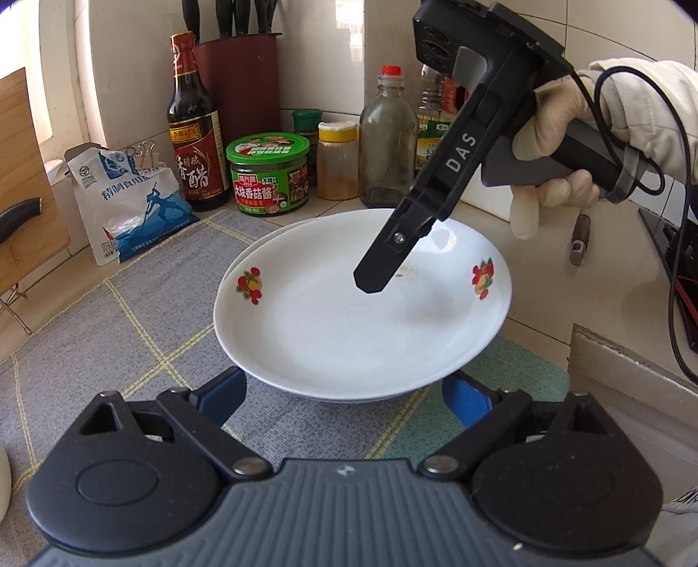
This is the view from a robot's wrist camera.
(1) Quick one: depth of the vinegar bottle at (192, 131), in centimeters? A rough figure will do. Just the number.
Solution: 33
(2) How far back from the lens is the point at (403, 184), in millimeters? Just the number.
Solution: 366
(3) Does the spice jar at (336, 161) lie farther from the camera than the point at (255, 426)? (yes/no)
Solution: yes
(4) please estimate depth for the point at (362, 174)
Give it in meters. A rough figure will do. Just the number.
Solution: 0.37
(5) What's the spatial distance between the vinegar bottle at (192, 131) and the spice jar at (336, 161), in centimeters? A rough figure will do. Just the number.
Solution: 18
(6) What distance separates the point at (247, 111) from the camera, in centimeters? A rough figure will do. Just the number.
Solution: 38
